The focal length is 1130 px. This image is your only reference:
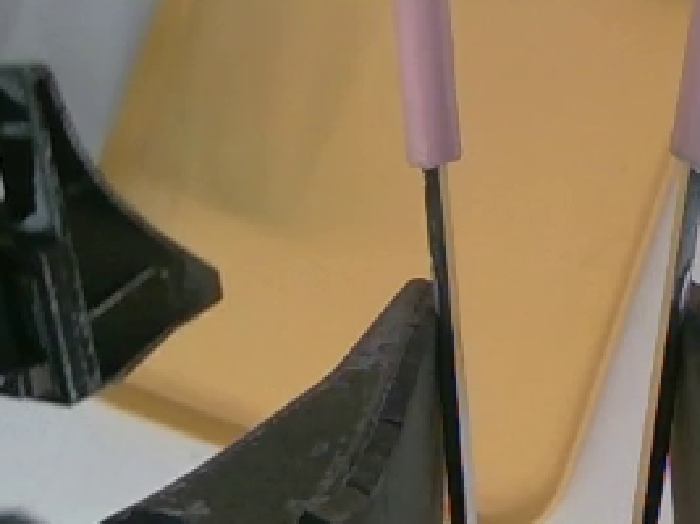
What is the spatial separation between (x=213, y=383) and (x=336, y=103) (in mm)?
123

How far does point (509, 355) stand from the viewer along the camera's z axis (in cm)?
44.3

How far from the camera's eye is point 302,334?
1.537ft

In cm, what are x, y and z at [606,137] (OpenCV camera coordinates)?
(10.1, -4.9, 43.4)

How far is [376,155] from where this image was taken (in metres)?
0.462

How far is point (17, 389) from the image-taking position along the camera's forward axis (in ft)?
1.150

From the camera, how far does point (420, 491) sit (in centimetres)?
8.6

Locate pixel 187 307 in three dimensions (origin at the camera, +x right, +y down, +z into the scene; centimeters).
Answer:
(-5.3, 1.5, 41.0)

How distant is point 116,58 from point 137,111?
2.5 cm

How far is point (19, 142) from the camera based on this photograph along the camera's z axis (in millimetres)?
339

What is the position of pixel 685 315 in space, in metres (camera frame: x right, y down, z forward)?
(0.037, 0.006, 0.123)

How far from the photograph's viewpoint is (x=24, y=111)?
33.5cm

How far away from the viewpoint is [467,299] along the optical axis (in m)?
0.448

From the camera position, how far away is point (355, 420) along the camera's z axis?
3.86 inches
